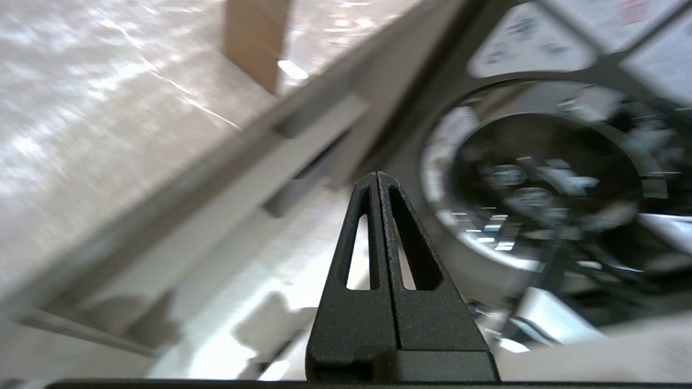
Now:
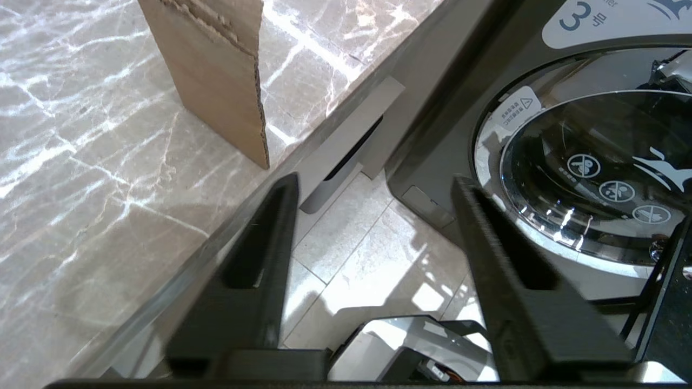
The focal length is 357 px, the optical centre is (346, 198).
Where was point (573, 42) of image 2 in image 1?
[492, 73]
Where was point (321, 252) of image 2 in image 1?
[286, 254]
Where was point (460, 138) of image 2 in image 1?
[410, 152]
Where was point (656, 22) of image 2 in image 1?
[545, 63]
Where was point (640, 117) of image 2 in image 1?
[543, 134]
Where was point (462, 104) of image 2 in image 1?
[414, 121]
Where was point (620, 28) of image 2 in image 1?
[524, 65]
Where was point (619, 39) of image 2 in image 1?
[524, 73]
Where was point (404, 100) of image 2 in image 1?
[367, 116]
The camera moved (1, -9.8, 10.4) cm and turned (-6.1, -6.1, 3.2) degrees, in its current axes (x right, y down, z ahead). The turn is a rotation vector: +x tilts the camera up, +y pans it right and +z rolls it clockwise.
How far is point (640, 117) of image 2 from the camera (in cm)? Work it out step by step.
In image 1: (543, 134)
Lens distortion: small
With the camera's turn undone = (543, 134) rotated by (6.1, 6.1, -3.2) degrees = (597, 75)
Disparity in x = 597 - 640 = -43 px
Pixels from centre = 597 - 346 = 251 px
Depth = (focal length * move right - pixels from centre * move ahead) / disparity = (357 * 1 - 251 * 10.4) / (-43) = (357 - 2610.4) / (-43) = -2253.4 / (-43) = 52.4 cm
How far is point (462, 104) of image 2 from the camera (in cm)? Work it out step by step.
In image 1: (414, 121)
Lens distortion: small
With the camera's turn undone = (414, 121) rotated by (6.1, 6.1, -3.2) degrees = (451, 72)
Disparity in y = 72 - 104 = -32 px
Pixels from centre = 72 - 198 = -126 px
Depth = (focal length * move down - pixels from centre * move ahead) / disparity = (357 * (-9.8) - (-126) * 10.4) / (-32) = (-3498.6 - (-1310.4)) / (-32) = -2188.2 / (-32) = 68.4 cm
